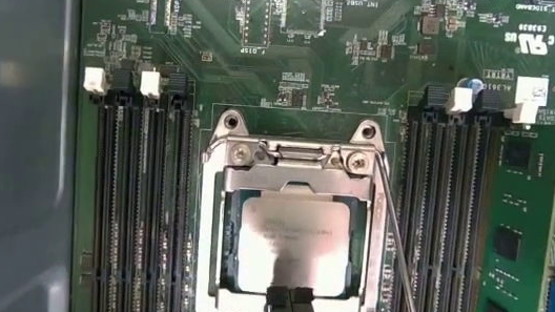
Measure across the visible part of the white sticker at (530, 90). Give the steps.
Physical span: about 1.3 cm
Edge pixels: (516, 90), (548, 92)
Apparent span = sqrt((548 - 516)^2 + (92 - 90)^2) = 32 px
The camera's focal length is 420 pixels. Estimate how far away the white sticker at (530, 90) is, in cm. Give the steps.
Distance from the camera = focal length * physical span / apparent span = 420 * 1.3 / 32 = 17.1 cm
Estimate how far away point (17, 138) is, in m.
0.133
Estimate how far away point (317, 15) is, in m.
0.167
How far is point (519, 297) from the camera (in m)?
0.149
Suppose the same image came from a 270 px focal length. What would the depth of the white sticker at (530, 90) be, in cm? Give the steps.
Distance from the camera = focal length * physical span / apparent span = 270 * 1.3 / 32 = 11.0 cm
